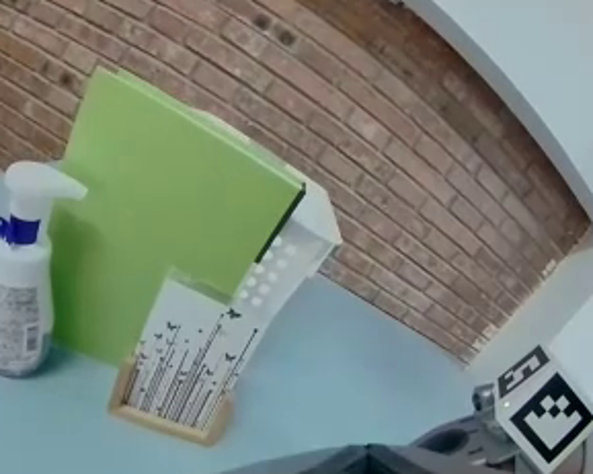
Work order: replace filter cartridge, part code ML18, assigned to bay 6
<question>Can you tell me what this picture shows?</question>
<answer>It shows a pale blue surface by a brick wall, with a white pump bottle, a flat green item, a white container and a patterned card in a wooden stand, plus part of a gripper at the edge.</answer>
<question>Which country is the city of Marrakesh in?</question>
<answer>Marrakesh is in Morocco.</answer>
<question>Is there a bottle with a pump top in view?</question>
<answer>Yes, there is.</answer>
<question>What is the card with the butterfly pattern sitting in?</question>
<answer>It is sitting in a small wooden stand.</answer>
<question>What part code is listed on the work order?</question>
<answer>ML18</answer>
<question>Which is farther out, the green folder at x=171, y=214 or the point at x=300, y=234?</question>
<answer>point at x=300, y=234</answer>
